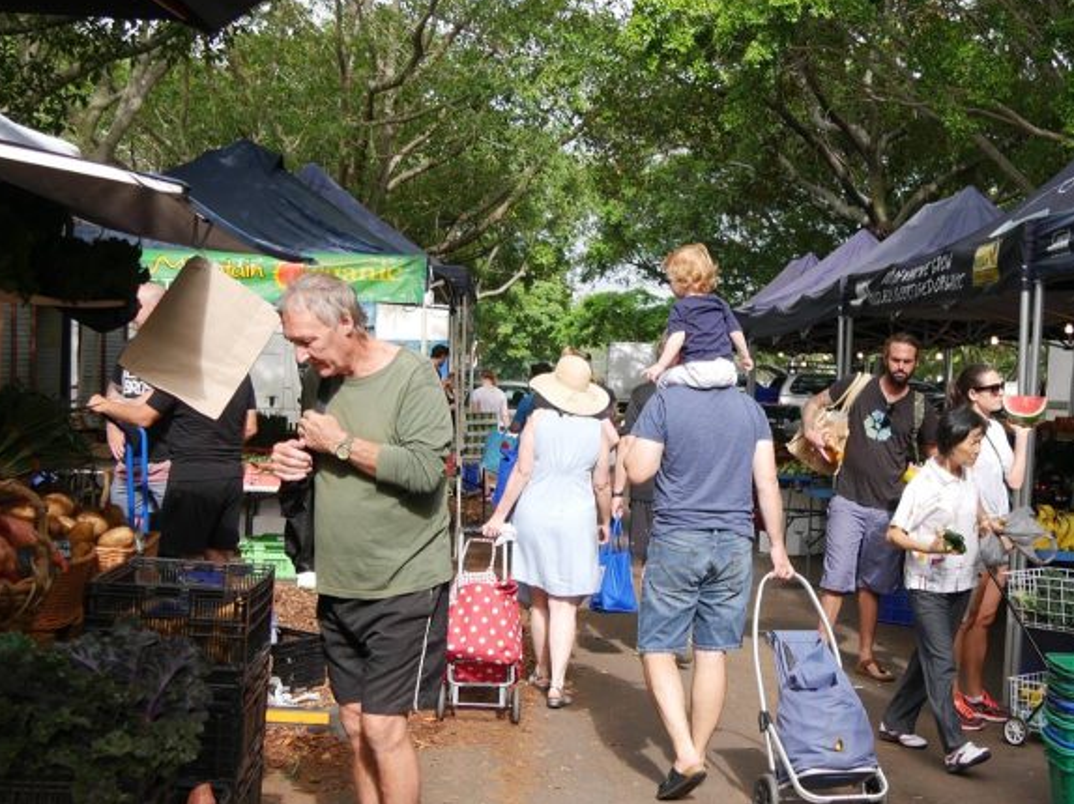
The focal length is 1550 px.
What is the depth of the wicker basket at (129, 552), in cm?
567.0
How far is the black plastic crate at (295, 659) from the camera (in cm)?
777.7
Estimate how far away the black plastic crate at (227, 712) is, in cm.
473.0
